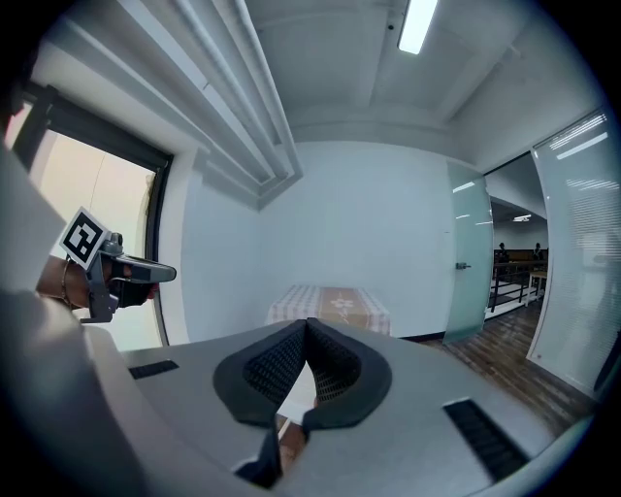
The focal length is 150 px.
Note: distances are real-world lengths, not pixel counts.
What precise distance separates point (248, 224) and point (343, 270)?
1.12 metres

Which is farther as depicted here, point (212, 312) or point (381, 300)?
point (381, 300)

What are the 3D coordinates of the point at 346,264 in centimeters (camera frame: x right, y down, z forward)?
(39.9, 19.9, 151.6)

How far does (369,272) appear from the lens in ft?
4.85

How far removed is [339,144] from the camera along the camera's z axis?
1564mm

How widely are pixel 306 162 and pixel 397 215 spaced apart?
48.12 inches

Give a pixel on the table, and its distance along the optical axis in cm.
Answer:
(330, 304), 100.8 cm

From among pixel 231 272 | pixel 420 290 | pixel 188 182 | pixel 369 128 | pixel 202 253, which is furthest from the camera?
pixel 369 128

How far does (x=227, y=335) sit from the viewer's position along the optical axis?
1057mm

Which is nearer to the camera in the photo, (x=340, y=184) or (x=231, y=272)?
(x=231, y=272)

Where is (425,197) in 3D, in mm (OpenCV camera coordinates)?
(1371, -571, 1410)

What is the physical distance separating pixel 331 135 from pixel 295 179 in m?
0.85

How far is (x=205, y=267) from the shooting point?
882 mm

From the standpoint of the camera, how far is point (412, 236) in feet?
4.69

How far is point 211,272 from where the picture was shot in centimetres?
93.9

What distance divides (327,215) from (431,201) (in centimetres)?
127.8

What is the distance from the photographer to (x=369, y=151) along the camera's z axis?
1.51 metres

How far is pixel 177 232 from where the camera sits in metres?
0.66
